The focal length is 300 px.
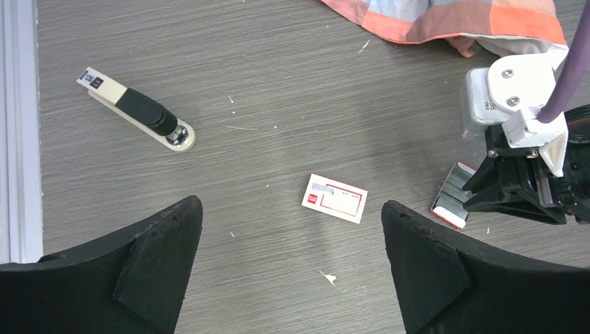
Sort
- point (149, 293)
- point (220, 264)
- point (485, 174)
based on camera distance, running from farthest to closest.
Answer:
point (220, 264) → point (485, 174) → point (149, 293)

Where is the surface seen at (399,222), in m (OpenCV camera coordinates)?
(0.043, 0.022, 0.122)

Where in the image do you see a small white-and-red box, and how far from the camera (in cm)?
[335, 199], 34.1 cm

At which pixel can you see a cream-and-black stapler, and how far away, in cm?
[136, 110], 30.8 cm

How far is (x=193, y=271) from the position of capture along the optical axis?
34.0 cm

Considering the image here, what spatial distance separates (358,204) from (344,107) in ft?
0.401

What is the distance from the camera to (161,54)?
39.3 centimetres

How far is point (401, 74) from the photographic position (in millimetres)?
383

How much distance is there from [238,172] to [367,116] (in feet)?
0.562

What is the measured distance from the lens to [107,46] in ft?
1.299

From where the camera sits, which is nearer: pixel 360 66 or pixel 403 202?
pixel 403 202

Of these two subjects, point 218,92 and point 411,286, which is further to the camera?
point 218,92

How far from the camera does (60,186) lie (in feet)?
1.183

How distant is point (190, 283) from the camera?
33.7 centimetres

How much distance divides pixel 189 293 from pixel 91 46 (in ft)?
1.128

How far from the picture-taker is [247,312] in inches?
13.01

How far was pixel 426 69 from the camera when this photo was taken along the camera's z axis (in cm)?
38.4

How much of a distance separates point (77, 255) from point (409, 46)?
0.418m

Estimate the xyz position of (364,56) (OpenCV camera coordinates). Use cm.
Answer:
(9.1, -14.6, 38.9)
